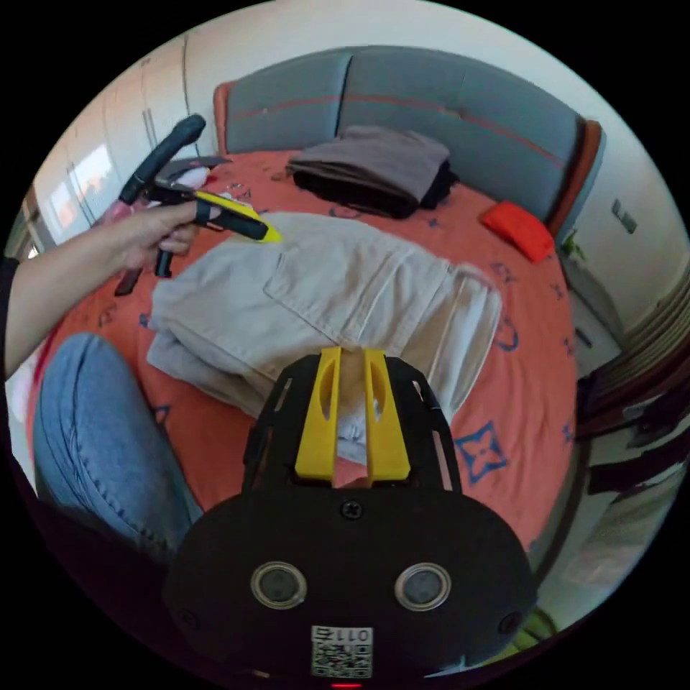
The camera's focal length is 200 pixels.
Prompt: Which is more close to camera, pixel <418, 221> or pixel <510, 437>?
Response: pixel <510, 437>

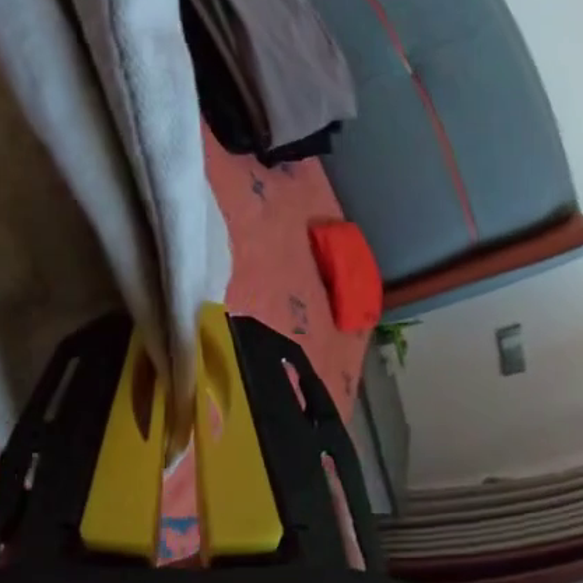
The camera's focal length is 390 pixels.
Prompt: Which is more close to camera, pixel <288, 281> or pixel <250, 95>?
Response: pixel <250, 95>

